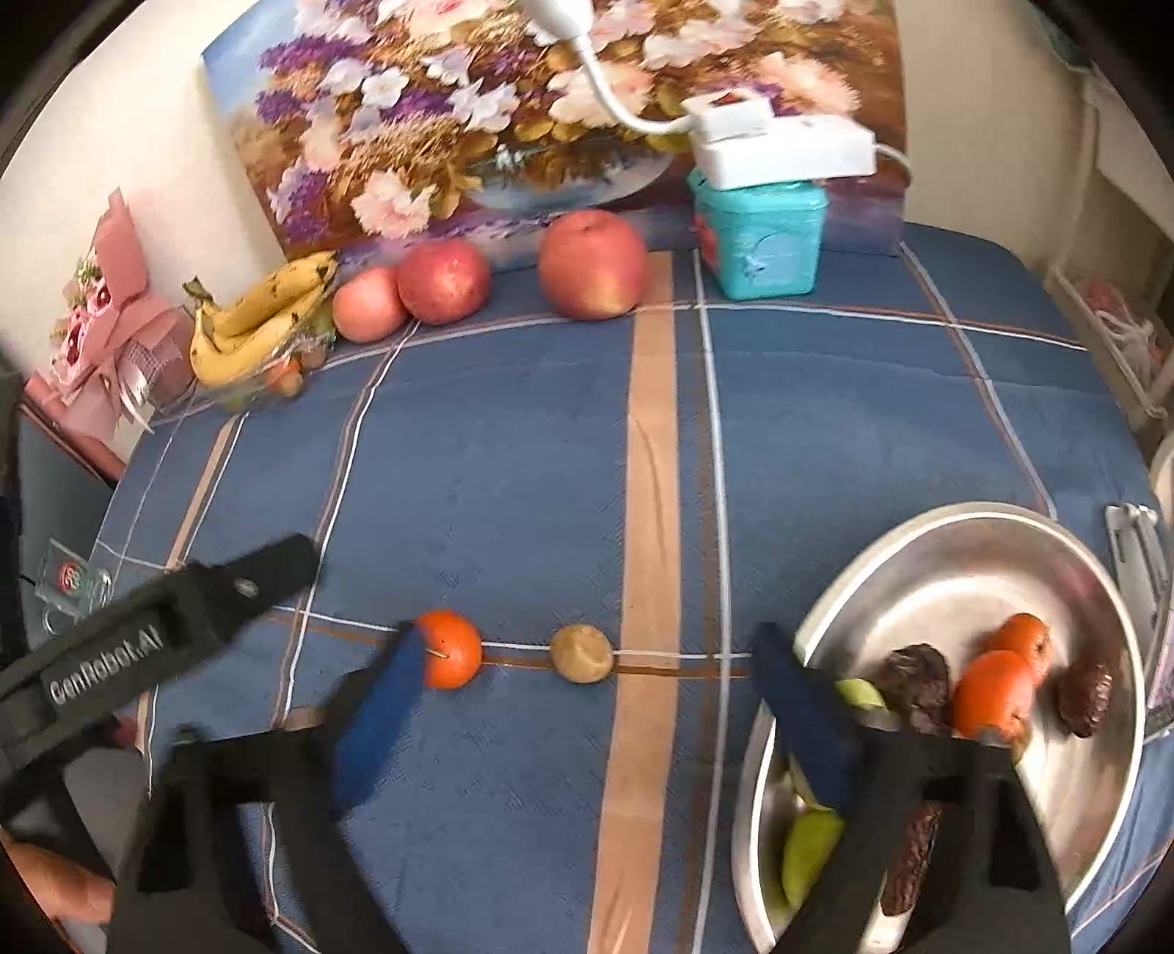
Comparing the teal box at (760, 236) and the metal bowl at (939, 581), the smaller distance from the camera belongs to the metal bowl.
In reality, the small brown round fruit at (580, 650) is 2.4 centimetres wide.
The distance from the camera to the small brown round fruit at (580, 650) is 16.8 centimetres.
